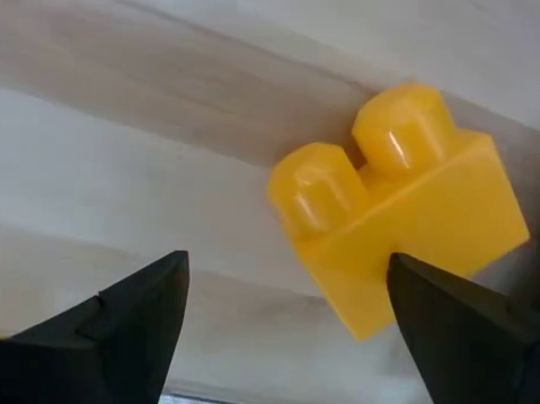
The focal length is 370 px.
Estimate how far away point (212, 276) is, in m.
0.135
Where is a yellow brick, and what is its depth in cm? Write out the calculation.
Position in the image: (403, 208)
Opposite edges: (301, 262), (493, 142)
Span in the image = sqrt((493 - 301)**2 + (262 - 142)**2) = 226 px
Physical span ~ 6.4 cm
Depth = focal length * physical span / span in the image = 370 * 6.4 / 226 = 10.5 cm
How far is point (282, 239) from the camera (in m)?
0.134
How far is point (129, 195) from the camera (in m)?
0.122
